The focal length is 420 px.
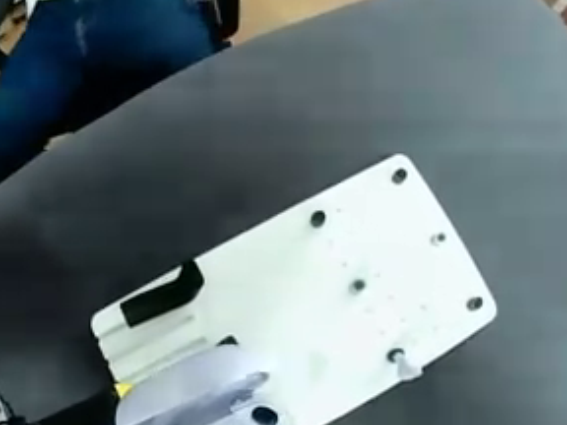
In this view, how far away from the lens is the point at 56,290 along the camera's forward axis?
31.7 cm

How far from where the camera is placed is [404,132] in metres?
0.37

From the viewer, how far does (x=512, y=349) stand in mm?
303

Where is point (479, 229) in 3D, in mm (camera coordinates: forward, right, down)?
(337, 171, 8)

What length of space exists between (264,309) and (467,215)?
0.19 m

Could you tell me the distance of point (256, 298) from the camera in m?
0.31

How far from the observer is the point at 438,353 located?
11.66 inches

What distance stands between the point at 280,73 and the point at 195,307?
23.2 cm

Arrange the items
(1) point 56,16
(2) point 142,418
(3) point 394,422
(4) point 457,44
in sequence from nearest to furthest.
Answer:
(2) point 142,418 < (3) point 394,422 < (4) point 457,44 < (1) point 56,16

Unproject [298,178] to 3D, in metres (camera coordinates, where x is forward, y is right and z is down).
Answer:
(0.350, 0.012, -0.029)

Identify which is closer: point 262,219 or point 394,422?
point 394,422

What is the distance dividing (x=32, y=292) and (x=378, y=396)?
30.6 centimetres

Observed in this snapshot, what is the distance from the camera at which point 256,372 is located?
11.1cm

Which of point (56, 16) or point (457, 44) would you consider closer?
point (457, 44)

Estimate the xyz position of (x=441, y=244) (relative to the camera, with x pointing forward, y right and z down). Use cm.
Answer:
(32.4, 12.9, 2.3)

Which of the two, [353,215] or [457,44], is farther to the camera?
[457,44]

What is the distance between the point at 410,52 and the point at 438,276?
0.774 feet

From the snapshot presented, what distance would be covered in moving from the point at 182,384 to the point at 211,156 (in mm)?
272

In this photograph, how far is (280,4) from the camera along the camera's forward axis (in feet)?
4.72

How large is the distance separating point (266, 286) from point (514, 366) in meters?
0.22

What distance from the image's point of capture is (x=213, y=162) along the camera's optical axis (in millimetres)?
355

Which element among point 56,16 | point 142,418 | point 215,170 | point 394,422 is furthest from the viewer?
point 56,16

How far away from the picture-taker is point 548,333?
1.008 ft
